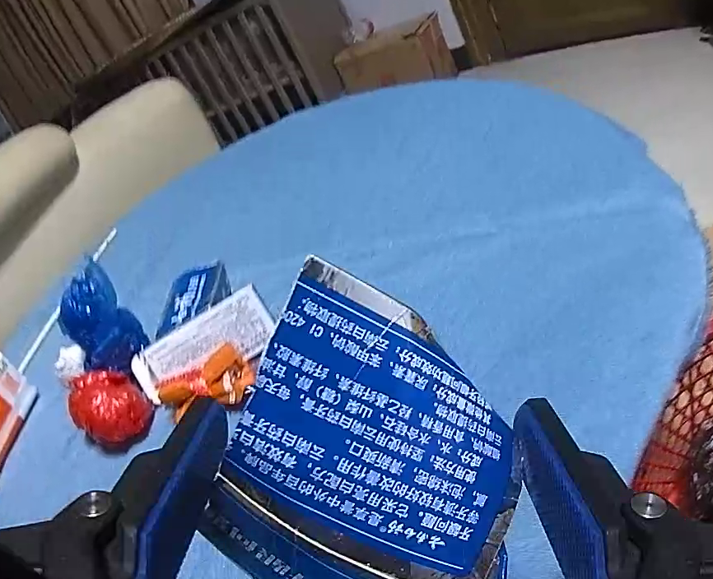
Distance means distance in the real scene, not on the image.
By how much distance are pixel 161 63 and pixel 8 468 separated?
2.373m

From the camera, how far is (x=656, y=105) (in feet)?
5.083

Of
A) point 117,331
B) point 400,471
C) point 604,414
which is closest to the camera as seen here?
point 400,471

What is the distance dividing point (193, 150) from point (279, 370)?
1.118m

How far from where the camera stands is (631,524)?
0.221 ft

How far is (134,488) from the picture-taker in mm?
78

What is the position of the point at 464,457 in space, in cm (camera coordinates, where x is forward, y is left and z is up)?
(11.6, -2.6, -4.1)

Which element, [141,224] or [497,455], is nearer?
[497,455]

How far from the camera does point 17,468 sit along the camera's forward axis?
1.342 feet

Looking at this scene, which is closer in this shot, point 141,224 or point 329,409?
point 329,409

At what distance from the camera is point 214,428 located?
0.335 ft

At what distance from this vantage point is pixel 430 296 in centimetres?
35.3

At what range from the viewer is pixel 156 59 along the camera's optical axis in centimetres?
225.3

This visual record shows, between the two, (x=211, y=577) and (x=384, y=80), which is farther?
(x=384, y=80)

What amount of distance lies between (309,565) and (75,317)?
1.156 feet

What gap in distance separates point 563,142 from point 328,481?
0.422 meters

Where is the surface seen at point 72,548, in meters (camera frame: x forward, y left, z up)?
(0.061, 0.043, -0.040)

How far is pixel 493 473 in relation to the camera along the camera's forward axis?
11.8 centimetres

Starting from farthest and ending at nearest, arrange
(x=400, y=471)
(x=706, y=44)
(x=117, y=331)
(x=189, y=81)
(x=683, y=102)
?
(x=189, y=81) → (x=706, y=44) → (x=683, y=102) → (x=117, y=331) → (x=400, y=471)

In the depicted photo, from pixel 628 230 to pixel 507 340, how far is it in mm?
120

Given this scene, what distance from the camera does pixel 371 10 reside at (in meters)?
2.469

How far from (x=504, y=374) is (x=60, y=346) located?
54.6 cm

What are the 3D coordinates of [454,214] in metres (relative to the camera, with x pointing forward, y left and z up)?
(0.415, -0.082, 0.063)
